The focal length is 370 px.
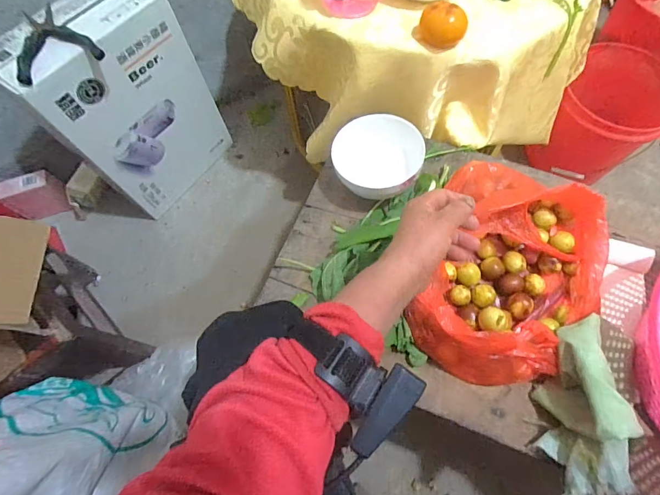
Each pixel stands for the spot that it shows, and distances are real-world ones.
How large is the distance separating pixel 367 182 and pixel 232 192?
0.541 meters

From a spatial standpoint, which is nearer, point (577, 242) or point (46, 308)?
point (577, 242)

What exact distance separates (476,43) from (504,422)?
1.615 ft

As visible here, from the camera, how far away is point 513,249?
489 mm

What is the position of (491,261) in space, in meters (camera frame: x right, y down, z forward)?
(0.213, 0.017, 0.473)

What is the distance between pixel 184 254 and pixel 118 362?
26.7cm

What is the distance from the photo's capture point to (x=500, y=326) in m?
0.416

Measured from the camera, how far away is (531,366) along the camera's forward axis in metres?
0.411

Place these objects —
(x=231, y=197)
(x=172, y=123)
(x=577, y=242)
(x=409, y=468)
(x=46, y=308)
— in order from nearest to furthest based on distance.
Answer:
(x=577, y=242) → (x=46, y=308) → (x=409, y=468) → (x=172, y=123) → (x=231, y=197)

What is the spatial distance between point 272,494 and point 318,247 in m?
0.320

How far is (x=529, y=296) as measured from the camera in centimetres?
45.3

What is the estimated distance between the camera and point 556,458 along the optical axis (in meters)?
0.388

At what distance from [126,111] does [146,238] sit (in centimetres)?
29.2

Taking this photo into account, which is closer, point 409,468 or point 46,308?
point 46,308

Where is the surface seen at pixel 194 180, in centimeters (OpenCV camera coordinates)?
(-32.8, -16.8, 93.7)

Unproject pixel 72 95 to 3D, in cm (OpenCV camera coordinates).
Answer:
(-40.3, -24.3, 60.8)

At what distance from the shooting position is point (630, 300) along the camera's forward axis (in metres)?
0.453

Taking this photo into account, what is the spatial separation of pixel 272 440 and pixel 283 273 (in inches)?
11.05

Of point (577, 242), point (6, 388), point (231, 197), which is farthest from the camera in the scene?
point (231, 197)

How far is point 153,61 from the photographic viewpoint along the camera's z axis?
0.687 metres

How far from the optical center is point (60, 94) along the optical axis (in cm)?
59.8

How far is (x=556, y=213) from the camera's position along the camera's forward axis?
1.612 ft

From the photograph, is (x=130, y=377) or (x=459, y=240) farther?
(x=130, y=377)
